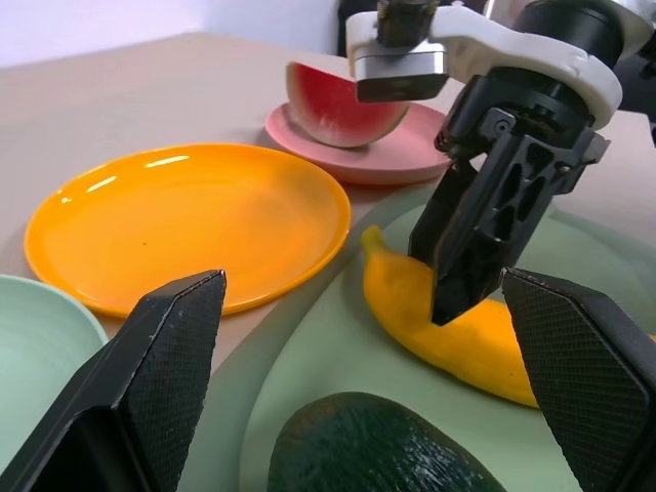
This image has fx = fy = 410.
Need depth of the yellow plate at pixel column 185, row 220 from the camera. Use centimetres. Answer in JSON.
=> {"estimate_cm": 28.4}
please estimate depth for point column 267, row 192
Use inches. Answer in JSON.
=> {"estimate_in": 12.6}
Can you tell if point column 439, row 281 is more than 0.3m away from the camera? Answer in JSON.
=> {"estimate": false}
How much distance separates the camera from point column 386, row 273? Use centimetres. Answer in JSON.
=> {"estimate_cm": 19.8}
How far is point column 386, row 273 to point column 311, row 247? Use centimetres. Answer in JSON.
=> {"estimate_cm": 7.1}
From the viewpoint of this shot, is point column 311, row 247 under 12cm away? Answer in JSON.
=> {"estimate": false}
